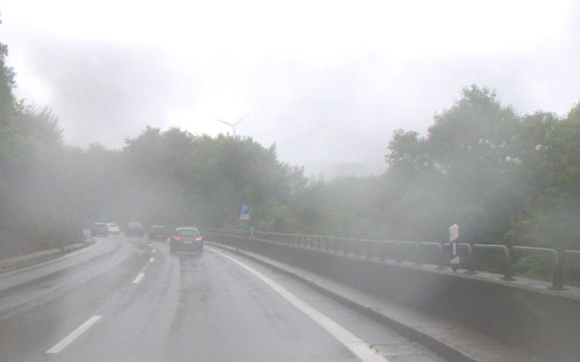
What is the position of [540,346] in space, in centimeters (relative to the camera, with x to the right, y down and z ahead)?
(272, 172, 1234)

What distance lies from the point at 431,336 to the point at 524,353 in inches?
97.7

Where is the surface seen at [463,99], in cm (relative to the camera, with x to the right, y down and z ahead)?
(942, -421, 6199)

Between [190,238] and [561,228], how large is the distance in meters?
19.3

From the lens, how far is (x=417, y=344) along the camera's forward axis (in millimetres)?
14925

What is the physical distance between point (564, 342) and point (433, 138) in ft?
176

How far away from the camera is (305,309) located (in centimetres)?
2172

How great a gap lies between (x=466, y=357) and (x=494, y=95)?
2042 inches

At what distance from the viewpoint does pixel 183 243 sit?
199ft

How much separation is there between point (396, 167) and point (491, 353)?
51884 millimetres

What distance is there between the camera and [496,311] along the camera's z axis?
14.1 meters

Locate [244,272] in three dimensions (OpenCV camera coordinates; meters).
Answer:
(-2.92, 5.67, 73.47)

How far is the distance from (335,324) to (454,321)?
2367 millimetres

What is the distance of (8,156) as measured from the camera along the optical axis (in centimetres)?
5133

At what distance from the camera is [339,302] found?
78.3 ft

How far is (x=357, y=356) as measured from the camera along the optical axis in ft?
44.8

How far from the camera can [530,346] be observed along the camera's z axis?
41.1ft

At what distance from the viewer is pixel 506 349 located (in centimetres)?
1260
